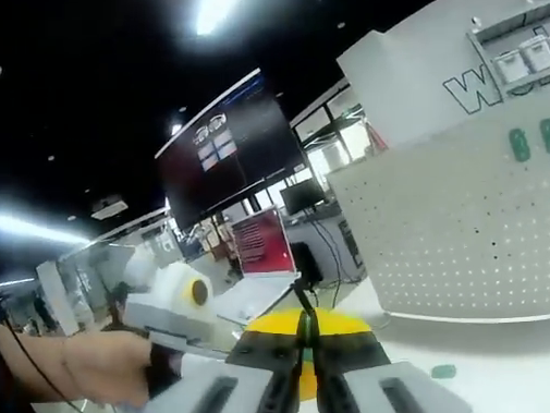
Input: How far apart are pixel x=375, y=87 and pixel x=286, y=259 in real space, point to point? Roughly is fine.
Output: Approximately 2.6 m.
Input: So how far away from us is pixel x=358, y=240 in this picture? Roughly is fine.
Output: Approximately 0.5 m.
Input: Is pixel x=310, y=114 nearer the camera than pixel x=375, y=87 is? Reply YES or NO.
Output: NO.
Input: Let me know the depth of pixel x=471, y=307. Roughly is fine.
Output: Approximately 0.3 m.
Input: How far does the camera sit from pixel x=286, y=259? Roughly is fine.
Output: Approximately 0.8 m.
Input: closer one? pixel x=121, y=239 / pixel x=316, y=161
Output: Pixel x=316, y=161.
